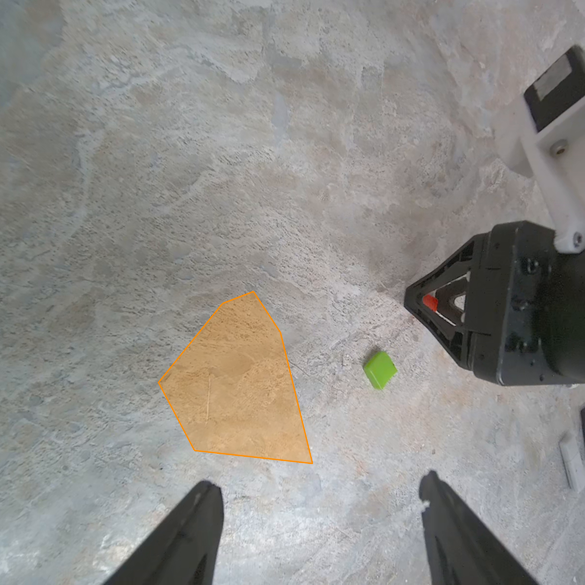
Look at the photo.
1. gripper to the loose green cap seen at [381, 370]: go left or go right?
Right
